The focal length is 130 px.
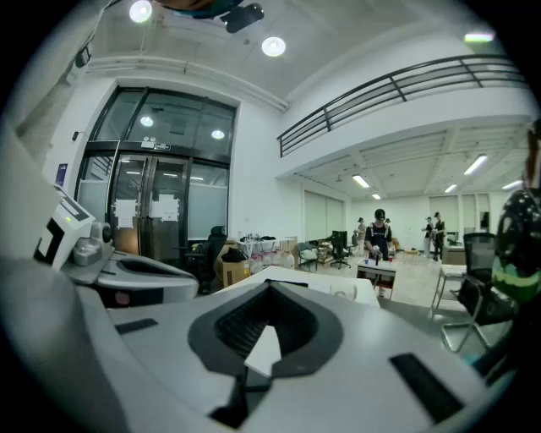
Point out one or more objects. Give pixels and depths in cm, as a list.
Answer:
- dryer [343, 293]: 45.7 cm

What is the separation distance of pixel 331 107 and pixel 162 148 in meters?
3.582

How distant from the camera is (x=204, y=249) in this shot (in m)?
1.560

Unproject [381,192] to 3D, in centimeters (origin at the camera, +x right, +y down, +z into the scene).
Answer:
(428.1, -102.4, 402.9)

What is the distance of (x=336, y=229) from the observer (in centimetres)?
530.3

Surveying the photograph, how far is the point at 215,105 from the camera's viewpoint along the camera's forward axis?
2567mm

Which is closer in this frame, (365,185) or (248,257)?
(248,257)

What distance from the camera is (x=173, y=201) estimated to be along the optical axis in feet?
7.164

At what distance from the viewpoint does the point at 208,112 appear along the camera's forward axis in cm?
249.8

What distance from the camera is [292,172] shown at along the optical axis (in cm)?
294.9

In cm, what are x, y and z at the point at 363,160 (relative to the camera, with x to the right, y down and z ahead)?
(207.0, -131.3, 236.2)

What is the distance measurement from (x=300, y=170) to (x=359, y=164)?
1380 millimetres

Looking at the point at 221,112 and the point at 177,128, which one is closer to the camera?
the point at 177,128

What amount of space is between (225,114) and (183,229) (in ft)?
10.170

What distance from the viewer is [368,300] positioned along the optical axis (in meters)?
0.434

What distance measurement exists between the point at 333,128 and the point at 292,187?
190.6cm

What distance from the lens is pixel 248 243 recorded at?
87.90 inches

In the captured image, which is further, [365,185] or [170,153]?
[365,185]
